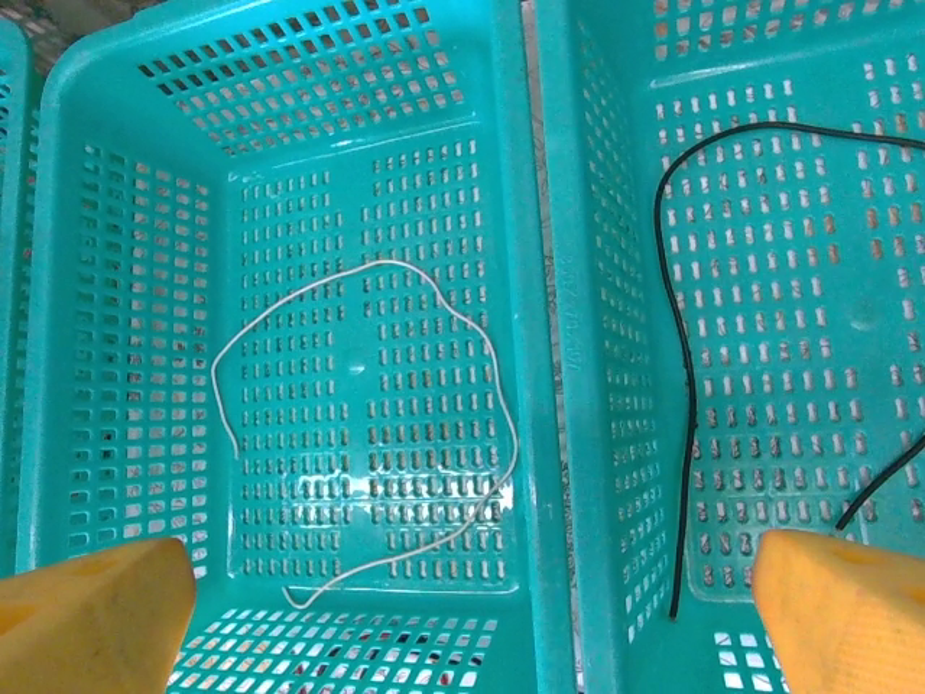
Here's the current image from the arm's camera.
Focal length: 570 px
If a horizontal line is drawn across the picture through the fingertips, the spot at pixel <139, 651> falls below it.
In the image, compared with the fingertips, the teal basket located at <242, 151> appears higher.
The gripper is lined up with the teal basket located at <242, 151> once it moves 146 millimetres left and 32 millimetres up.
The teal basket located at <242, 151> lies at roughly 368 millimetres from the camera.
